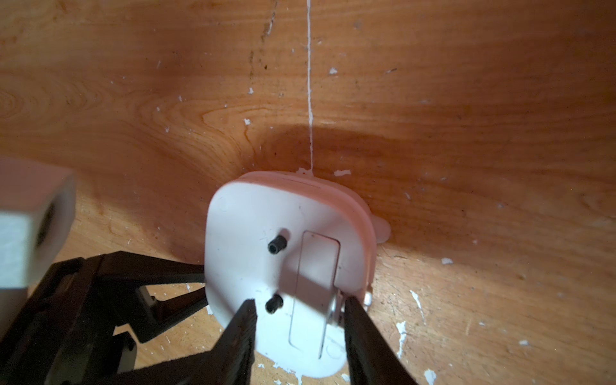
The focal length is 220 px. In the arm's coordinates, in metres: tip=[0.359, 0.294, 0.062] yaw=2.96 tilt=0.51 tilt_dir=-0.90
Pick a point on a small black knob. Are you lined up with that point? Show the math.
Small black knob: at (277, 245)
Where the gripper would land: (308, 301)
Gap right in the image ~ -0.015 m
Gap up in the image ~ 0.026 m
Image right, in the arm's axes = (cos(yaw), sin(yaw)) = (cos(2.96), sin(2.96)) = (-0.984, 0.181)
Image up, in the arm's axes = (-sin(yaw), cos(yaw)) = (-0.181, -0.984)
Move = gap right * image right + gap up * image up = -0.015 * (-0.984, 0.181) + 0.026 * (-0.181, -0.984) = (0.010, -0.028) m
Goal = tip + move = (0.359, 0.294) + (0.010, -0.028) = (0.369, 0.266) m
Distance to move = sqrt(0.010**2 + (-0.028)**2) = 0.030 m
Lined up (within 0.02 m)? 0.030 >= 0.02, so no
